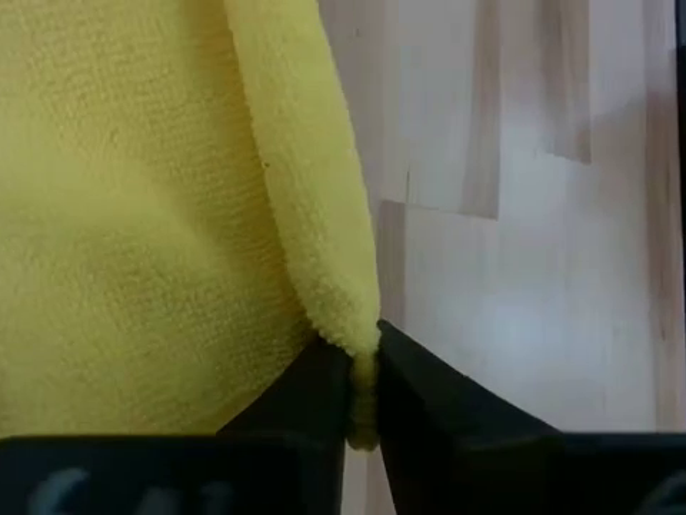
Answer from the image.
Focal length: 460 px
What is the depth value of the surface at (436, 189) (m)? The surface at (436, 189) sits about 0.136 metres away.
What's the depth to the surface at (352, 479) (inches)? 4.5 inches.
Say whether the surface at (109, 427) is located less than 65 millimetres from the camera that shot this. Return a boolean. False
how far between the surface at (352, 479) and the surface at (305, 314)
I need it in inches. I'd say 1.8 inches.
